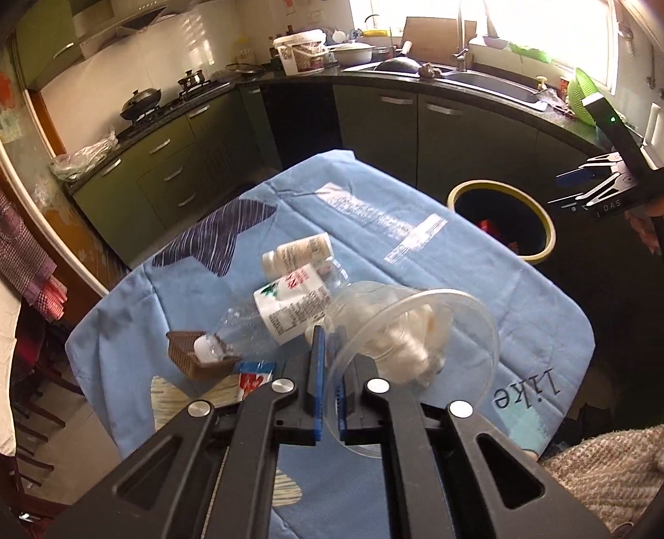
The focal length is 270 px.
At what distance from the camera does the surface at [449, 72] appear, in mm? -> Estimated at 780 mm.
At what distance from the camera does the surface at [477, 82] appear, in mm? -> Estimated at 796 mm.
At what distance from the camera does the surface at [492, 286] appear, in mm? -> Estimated at 284 mm.
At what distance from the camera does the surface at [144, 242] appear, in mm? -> Estimated at 1499 mm.
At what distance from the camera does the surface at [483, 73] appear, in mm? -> Estimated at 786 mm.
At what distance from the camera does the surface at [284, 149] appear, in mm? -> Estimated at 1535 mm.
